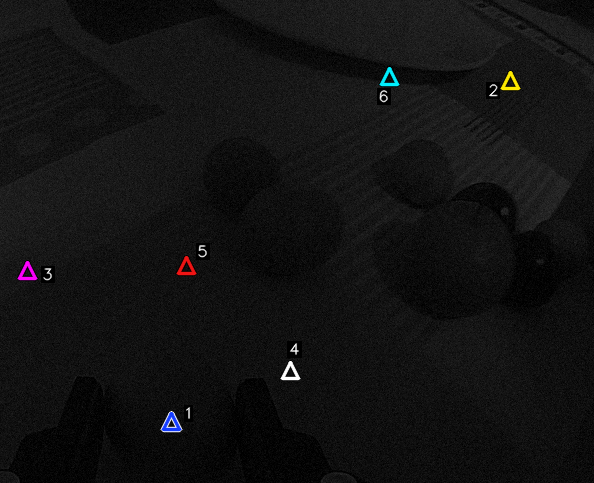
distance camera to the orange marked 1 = 9.7 centimeters
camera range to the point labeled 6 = 28.6 centimeters
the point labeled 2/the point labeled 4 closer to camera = The point labeled 4
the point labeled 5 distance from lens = 16.5 centimeters
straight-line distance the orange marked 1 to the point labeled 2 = 33.5 centimeters
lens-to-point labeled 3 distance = 15.0 centimeters
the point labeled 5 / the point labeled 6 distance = 18.9 centimeters
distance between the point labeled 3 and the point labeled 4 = 9.4 centimeters
